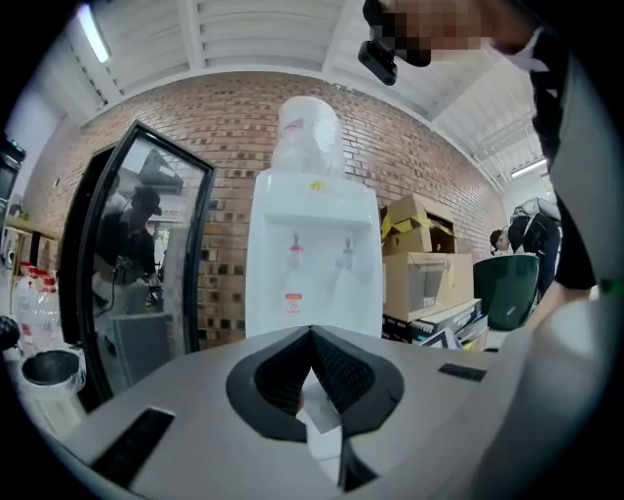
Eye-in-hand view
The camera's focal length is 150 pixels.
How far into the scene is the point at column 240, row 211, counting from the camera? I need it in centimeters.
63.0cm

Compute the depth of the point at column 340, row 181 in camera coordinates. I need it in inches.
12.5in

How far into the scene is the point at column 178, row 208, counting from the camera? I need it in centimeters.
41.9cm

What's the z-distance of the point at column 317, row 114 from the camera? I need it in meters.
0.413m

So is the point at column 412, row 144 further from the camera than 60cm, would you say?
Yes

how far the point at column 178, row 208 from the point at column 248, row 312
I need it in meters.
0.486m

